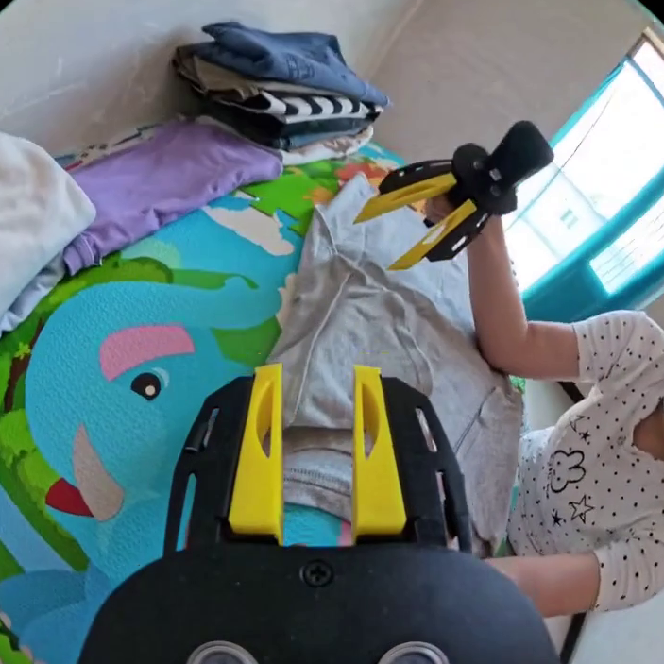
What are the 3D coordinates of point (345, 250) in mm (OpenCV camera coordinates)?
(25, -155, 499)

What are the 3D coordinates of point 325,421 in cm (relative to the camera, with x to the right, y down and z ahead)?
(-0.8, 10.8, 31.0)

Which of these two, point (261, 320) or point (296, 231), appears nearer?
point (261, 320)

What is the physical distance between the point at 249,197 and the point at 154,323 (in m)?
0.35

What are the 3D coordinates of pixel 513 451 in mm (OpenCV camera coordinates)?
(348, 215, 405)

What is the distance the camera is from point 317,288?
422mm

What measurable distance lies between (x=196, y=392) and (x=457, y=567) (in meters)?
0.30

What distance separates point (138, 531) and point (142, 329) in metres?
0.24

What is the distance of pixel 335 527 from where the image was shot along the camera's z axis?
25.2 cm

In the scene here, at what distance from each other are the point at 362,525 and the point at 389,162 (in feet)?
3.98

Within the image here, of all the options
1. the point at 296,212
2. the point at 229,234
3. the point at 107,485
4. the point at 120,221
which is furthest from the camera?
the point at 296,212

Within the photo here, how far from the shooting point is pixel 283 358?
334 millimetres

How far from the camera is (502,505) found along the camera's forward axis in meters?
0.35

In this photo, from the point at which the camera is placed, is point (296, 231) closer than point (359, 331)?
No

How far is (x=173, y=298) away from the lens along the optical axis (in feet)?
1.07

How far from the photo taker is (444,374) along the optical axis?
0.44 m

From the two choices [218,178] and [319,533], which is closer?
[319,533]

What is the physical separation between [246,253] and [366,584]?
0.45 metres

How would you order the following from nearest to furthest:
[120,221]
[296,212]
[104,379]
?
[104,379]
[120,221]
[296,212]

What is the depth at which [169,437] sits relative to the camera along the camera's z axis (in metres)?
0.24

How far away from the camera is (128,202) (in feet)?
1.11

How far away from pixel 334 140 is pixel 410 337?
0.70m

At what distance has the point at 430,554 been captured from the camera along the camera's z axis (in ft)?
0.14
